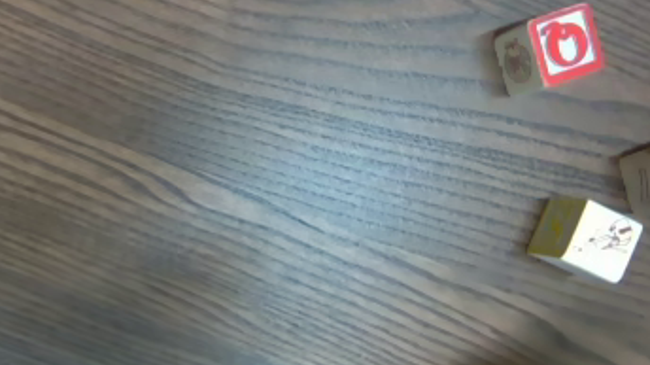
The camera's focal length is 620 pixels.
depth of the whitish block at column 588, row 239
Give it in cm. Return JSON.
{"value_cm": 29.0}
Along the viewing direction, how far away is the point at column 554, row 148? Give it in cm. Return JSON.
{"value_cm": 32.1}
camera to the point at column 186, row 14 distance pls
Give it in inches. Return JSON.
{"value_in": 11.0}
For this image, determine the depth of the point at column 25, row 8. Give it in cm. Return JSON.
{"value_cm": 26.3}
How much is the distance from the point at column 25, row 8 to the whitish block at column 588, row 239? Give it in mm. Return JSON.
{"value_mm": 271}
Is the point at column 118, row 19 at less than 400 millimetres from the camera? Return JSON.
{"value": true}
